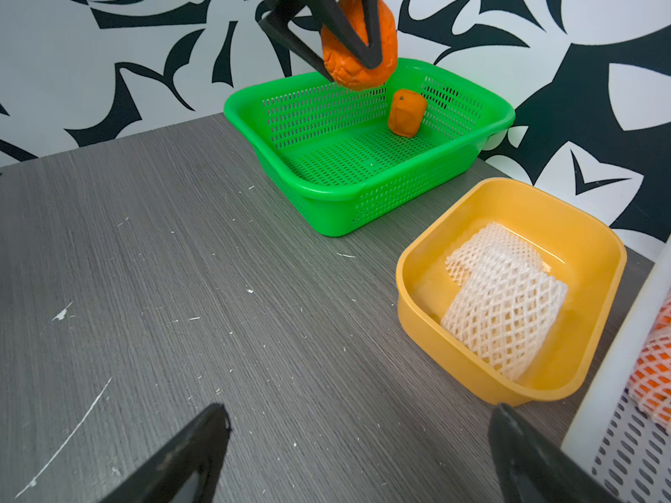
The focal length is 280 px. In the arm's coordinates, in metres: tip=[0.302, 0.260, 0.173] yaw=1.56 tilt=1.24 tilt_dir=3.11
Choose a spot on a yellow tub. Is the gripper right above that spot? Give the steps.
Yellow tub: pixel (416, 319)
Spot straight below the gripper: (351, 489)
Error right in the image ≈ 0.049 m
Error up in the image ≈ 0.101 m
Image right, in the arm's axes = (cos(yaw), sin(yaw)) = (cos(1.56), sin(1.56)) = (0.011, 1.000)
Image up, in the arm's axes = (-sin(yaw), cos(yaw)) = (-1.000, 0.011)
Move = error right · image right + error up · image up = 0.049 · (0.011, 1.000) + 0.101 · (-1.000, 0.011) = (-0.100, 0.050) m
New position = tip + move = (0.302, 0.260) + (-0.100, 0.050) = (0.202, 0.310) m
Distance to move = √((-0.100)² + 0.050²) = 0.112 m
Lined up (within 0.02 m)? 0.112 ≥ 0.02, so no
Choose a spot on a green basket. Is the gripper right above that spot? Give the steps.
Green basket: pixel (368, 205)
Spot straight below the gripper: (351, 489)
Error right in the image ≈ 0.008 m
Error up in the image ≈ 0.240 m
Image right, in the arm's axes = (cos(yaw), sin(yaw)) = (cos(1.56), sin(1.56)) = (0.011, 1.000)
Image up, in the arm's axes = (-sin(yaw), cos(yaw)) = (-1.000, 0.011)
Move = error right · image right + error up · image up = 0.008 · (0.011, 1.000) + 0.240 · (-1.000, 0.011) = (-0.240, 0.011) m
New position = tip + move = (0.302, 0.260) + (-0.240, 0.011) = (0.062, 0.271) m
Distance to move = √((-0.240)² + 0.011²) = 0.240 m
Lined up (within 0.02 m)? 0.240 ≥ 0.02, so no
